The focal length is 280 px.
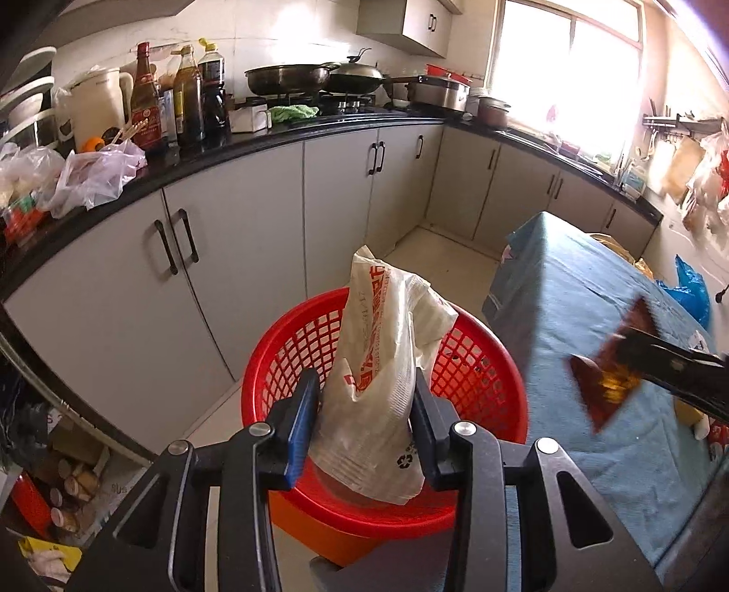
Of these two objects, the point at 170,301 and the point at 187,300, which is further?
the point at 187,300

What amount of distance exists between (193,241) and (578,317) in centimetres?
68.1

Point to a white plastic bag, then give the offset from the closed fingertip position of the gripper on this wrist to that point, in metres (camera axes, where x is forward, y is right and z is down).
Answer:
(387,328), offset (-0.012, 0.011, -0.024)

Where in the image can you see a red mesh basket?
[492,360]

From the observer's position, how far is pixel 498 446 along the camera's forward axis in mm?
67

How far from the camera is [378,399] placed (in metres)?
0.099

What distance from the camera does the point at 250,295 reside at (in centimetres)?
75.0

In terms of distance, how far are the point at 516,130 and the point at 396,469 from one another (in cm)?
220.4

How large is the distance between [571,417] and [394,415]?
186mm

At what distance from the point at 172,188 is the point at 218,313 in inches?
14.16

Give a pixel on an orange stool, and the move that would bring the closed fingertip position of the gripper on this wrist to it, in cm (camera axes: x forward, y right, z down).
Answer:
[328, 538], offset (9.5, -3.7, 22.3)

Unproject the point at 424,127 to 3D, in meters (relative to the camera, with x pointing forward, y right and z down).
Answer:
(1.167, 0.309, -0.872)

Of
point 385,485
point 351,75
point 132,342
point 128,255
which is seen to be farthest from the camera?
point 351,75

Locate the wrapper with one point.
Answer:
(602, 387)

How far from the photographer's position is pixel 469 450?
0.224 ft

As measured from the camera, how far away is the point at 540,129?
1.400 meters

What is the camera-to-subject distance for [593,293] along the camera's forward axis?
12.16 inches

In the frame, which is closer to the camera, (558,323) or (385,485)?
(385,485)

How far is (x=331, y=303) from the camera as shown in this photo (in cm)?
24.3

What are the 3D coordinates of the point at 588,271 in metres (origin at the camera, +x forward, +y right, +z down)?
(0.355, 0.380, -0.053)

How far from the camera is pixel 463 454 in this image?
7.0 centimetres
